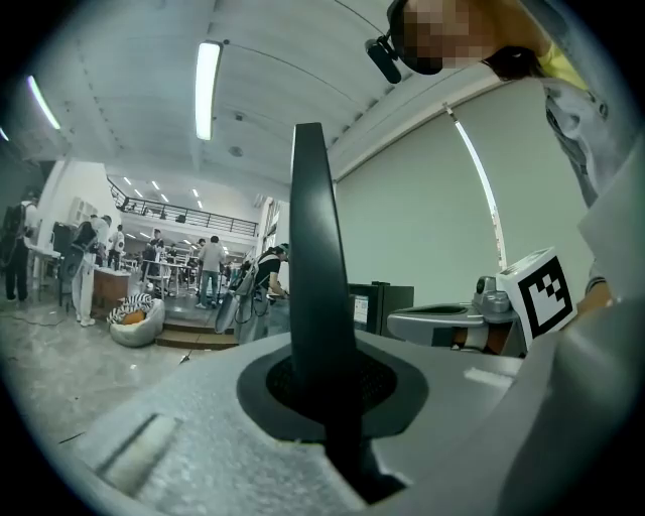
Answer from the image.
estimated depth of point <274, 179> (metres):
2.78
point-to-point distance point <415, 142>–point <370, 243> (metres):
1.14
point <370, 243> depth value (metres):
1.56
